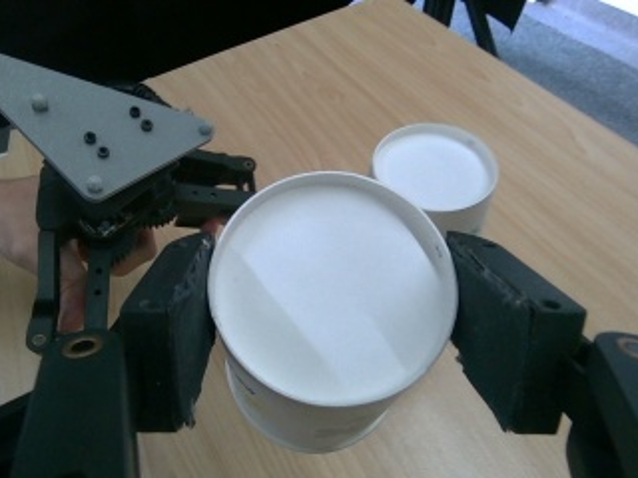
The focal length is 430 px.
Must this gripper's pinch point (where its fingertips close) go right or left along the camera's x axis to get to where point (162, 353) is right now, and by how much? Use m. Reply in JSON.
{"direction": "left", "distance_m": 0.026}

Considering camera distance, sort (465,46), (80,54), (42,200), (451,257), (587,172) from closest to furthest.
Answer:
(451,257)
(42,200)
(587,172)
(465,46)
(80,54)

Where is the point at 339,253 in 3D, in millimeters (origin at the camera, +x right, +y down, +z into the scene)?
(4, 3, 91)

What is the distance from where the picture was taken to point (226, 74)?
1.752 feet

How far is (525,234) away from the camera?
383 millimetres

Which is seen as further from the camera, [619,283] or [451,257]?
[619,283]

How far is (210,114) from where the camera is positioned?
0.490 metres

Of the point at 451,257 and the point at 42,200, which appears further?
the point at 42,200

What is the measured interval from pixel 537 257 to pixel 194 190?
0.943 ft

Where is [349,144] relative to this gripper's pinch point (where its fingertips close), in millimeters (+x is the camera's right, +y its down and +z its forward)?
(30, -105, 342)

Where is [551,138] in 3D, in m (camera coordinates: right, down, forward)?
(0.233, -0.101, 0.450)

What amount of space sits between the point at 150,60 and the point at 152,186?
121.5cm

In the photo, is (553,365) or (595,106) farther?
(595,106)

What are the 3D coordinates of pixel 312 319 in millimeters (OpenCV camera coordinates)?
(-1, 16, 83)

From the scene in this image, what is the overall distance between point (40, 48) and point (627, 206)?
1178 millimetres

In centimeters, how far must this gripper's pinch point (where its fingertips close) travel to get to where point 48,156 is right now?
11.5

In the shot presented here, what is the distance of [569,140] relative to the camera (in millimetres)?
448

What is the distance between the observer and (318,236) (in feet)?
0.303

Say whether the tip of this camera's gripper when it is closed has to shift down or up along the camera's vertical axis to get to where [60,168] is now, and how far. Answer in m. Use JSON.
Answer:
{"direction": "up", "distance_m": 0.033}

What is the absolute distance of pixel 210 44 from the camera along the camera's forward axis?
1.263 m

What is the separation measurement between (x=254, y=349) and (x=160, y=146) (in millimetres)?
118

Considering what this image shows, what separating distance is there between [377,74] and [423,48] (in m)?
0.078

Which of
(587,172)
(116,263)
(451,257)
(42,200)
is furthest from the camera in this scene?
(587,172)

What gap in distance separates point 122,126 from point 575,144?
43.5 cm

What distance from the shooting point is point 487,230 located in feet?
1.268

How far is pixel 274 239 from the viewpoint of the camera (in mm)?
91

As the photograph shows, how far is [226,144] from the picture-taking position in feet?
1.514
